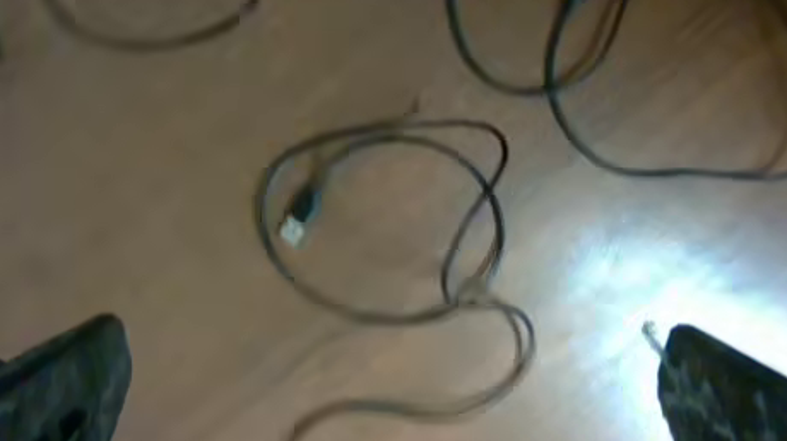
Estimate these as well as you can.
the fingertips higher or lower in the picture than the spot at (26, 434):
higher
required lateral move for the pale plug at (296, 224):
left
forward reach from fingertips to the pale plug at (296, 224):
223 millimetres
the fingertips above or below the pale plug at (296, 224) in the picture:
below
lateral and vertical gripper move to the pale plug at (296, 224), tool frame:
left 65 millimetres; down 118 millimetres
